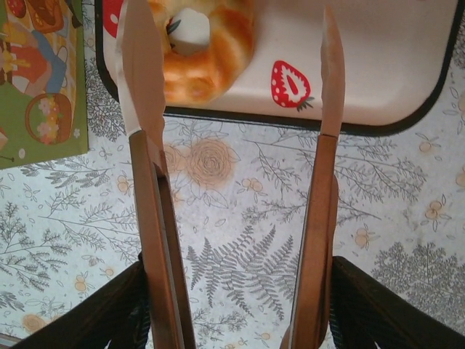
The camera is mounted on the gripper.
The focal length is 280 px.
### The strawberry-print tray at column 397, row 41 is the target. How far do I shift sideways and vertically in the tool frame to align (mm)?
right 120 mm, then up 68 mm

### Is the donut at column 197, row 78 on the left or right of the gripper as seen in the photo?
left

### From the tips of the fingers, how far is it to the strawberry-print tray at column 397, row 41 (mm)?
212 mm

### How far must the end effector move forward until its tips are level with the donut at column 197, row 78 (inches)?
5.9 in

